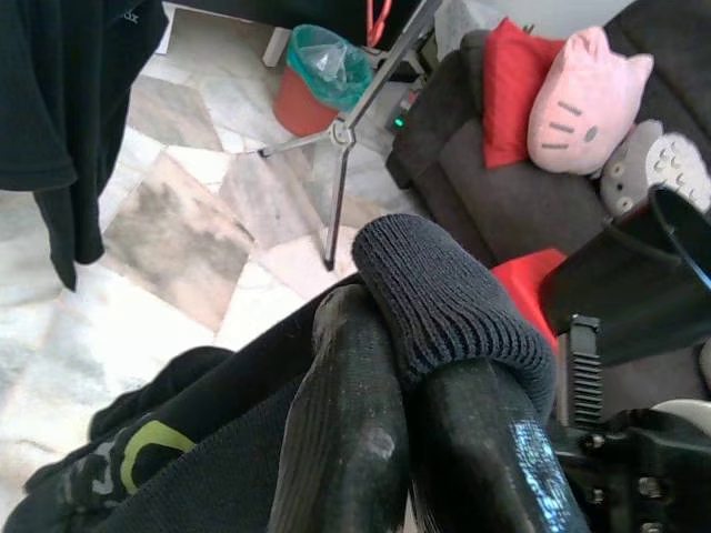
Could you figure out which of pixel (x=594, y=271) and pixel (x=629, y=72) is farther away?
Pixel (x=629, y=72)
Please compare pixel (x=213, y=181) and pixel (x=550, y=383) and say which is nearer to the camera.
Pixel (x=550, y=383)
Looking at this photo, what's the depth of pixel (x=188, y=315) (inches)?
38.9 in
Compute the norm of the vector from pixel (x=594, y=271) to pixel (x=188, y=315). Answer in inches.
33.6 in
Checking: how far is pixel (x=583, y=79) from my camera right now (inches)?
44.7 in
How far away from the viewer does pixel (x=223, y=291) sit (inches)?
41.7 in
